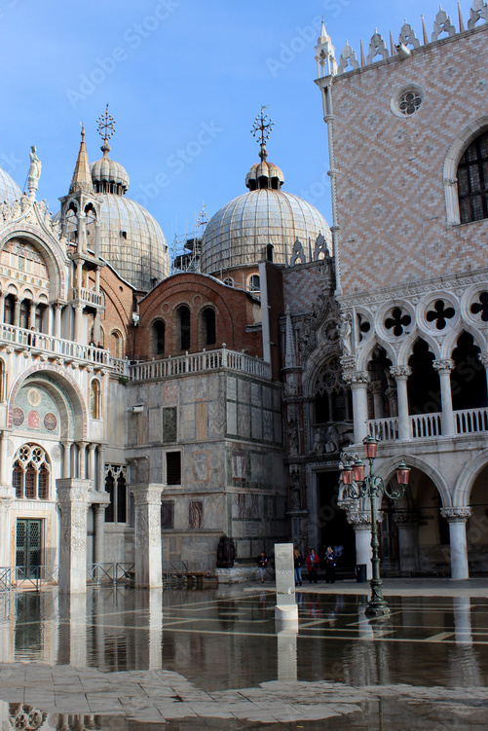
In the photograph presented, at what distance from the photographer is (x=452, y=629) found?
1259cm

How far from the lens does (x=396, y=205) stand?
85.6ft

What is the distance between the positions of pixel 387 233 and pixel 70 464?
13325mm

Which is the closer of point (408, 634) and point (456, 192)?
point (408, 634)

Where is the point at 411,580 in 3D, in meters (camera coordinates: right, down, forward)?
(5.06, 6.51, 24.48)

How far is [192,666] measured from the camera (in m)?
9.55

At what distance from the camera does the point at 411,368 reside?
2710 cm

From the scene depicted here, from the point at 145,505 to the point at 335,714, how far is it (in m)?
16.0

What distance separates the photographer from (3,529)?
24549 mm

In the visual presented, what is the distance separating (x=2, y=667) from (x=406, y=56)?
23.4 meters

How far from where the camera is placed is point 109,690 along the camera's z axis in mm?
8012

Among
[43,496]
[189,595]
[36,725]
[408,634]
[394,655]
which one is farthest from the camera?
[43,496]

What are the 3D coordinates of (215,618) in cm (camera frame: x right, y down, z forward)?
(-54, 484, 1533)

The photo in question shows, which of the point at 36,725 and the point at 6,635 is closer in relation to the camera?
the point at 36,725

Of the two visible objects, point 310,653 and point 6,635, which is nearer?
point 310,653

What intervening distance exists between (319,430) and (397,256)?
8660 millimetres

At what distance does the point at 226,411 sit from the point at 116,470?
4.99m

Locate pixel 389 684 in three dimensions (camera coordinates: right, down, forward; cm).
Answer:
(146, 322, 814)

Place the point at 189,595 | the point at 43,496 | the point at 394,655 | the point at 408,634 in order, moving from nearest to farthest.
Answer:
the point at 394,655, the point at 408,634, the point at 189,595, the point at 43,496

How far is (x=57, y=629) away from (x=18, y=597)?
28.4 feet

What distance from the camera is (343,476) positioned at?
1891 centimetres

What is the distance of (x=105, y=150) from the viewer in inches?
2114

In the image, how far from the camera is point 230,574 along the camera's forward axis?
26539mm
